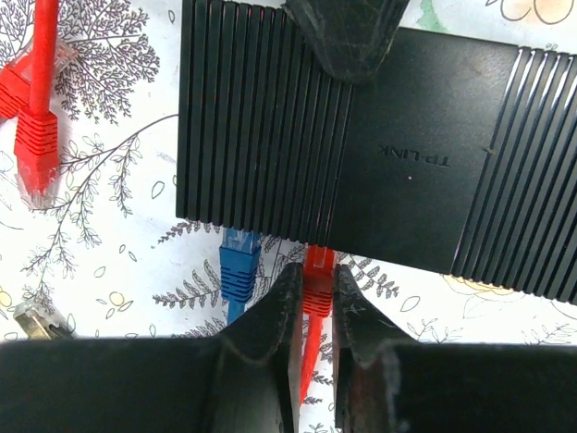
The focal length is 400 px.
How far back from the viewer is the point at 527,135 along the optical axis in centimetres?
9.8

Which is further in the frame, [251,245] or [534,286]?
[251,245]

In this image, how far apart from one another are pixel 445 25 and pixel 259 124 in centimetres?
6.6

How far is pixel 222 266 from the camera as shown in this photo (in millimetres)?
152

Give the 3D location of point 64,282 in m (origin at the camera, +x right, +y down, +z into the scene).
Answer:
(-0.103, 0.031, 0.191)

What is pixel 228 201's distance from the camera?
126mm

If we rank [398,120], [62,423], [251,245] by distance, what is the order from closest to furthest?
[62,423] → [398,120] → [251,245]

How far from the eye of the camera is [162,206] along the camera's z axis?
6.50 inches

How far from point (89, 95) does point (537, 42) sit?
6.21 inches

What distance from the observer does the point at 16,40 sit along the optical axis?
160mm

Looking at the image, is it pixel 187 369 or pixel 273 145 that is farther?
pixel 273 145

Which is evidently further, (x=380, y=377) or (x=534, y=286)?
(x=534, y=286)

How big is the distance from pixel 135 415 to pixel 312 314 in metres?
0.11

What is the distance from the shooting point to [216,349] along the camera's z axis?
1.56 inches

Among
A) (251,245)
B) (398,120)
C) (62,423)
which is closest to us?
(62,423)

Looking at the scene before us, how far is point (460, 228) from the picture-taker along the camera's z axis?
0.362 feet

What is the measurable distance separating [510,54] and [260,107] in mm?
67

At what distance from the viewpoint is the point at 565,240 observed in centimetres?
10.6

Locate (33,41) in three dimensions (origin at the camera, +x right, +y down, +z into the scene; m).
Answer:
(-0.083, -0.057, 0.138)

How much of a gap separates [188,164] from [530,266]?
0.11m

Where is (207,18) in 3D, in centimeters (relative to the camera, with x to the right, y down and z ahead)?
(-2.2, -5.4, 11.1)

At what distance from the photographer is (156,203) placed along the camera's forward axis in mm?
165
